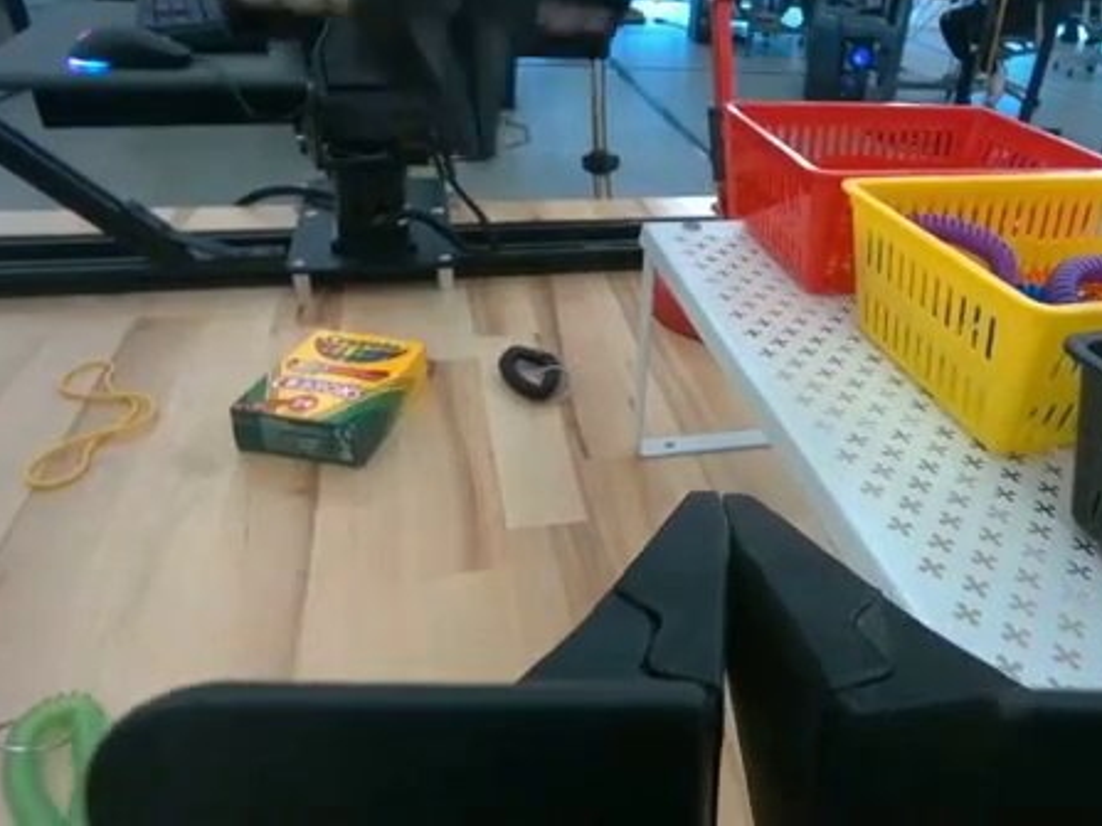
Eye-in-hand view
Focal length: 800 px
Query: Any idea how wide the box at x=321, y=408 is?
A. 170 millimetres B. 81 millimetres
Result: B. 81 millimetres
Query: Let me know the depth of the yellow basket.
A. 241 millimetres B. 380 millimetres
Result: A. 241 millimetres
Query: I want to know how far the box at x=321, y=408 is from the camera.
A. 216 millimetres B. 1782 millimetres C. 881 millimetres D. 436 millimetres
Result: D. 436 millimetres
